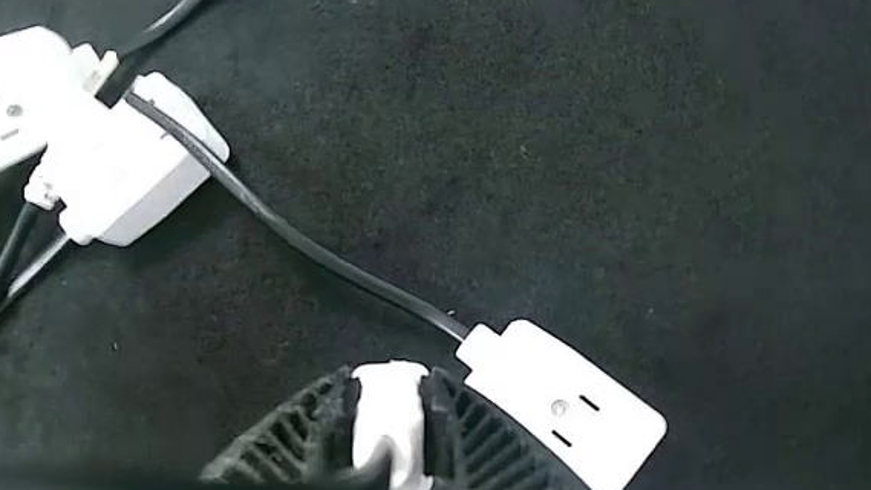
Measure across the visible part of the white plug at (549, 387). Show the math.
Real size ≈ 5.6 cm
Endpoints: (478, 326), (641, 466)
Size in the image = √((641 - 478)² + (466 - 326)²) = 215 px
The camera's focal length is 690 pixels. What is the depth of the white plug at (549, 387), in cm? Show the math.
Distance = focal length · real size / size in the image = 690 · 5.6 / 215 = 18.0 cm
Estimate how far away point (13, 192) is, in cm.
23.9
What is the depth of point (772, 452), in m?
0.19
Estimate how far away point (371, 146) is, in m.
0.23
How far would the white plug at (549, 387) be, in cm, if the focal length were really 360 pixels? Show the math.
Distance = focal length · real size / size in the image = 360 · 5.6 / 215 = 9.4 cm
